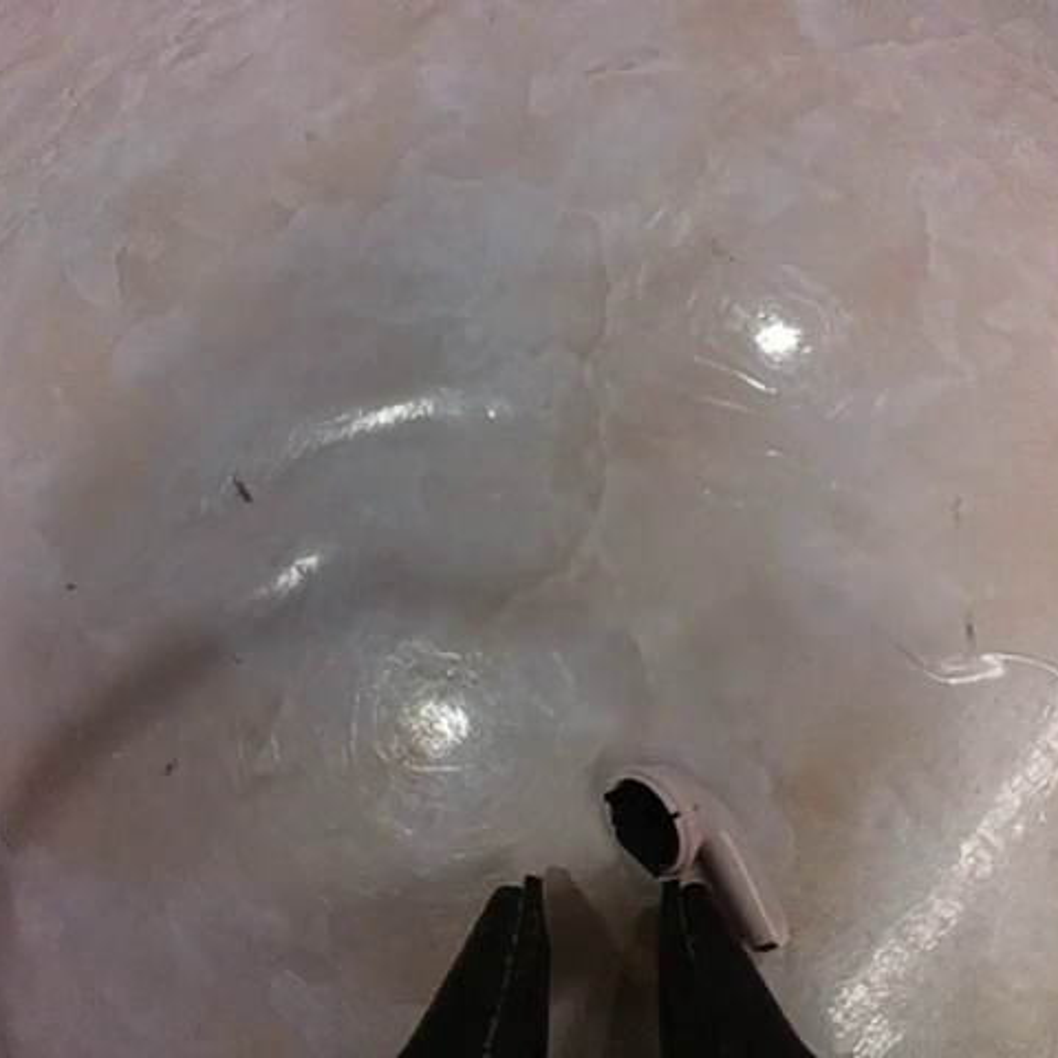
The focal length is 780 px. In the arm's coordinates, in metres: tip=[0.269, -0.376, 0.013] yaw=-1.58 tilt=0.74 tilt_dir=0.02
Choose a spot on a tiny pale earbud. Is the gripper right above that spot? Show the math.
Tiny pale earbud: pixel (710, 847)
Spot straight below the gripper: (601, 909)
Gap right in the picture ≈ 0.016 m
Gap up in the picture ≈ 0.008 m
Picture right, in the arm's axes = (cos(yaw), sin(yaw)) = (cos(-1.58), sin(-1.58)) = (-0.009, -1.000)
Picture up, in the arm's axes = (-sin(yaw), cos(yaw)) = (1.000, -0.009)
Move = gap right × picture right + gap up × picture up = 0.016 × (-0.009, -1.000) + 0.008 × (1.000, -0.009) = (0.008, -0.016) m
Goal = tip + move = (0.269, -0.376) + (0.008, -0.016) = (0.277, -0.392) m
Distance to move = √(0.008² + (-0.016)²) = 0.018 m
Lined up (within 0.02 m)? 0.018 < 0.02, so yes
